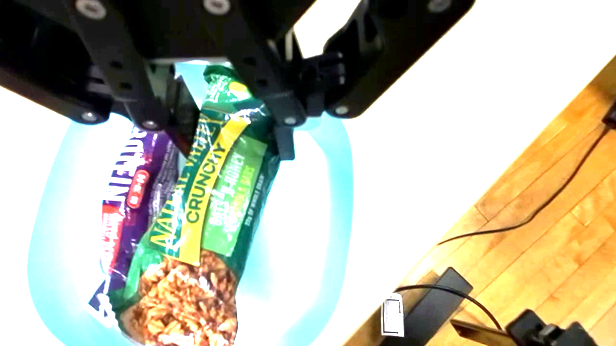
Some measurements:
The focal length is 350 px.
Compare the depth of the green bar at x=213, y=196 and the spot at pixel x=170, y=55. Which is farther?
green bar at x=213, y=196
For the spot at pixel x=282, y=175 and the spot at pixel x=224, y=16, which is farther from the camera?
spot at pixel x=282, y=175
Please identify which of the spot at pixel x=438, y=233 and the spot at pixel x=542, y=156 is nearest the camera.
spot at pixel x=438, y=233
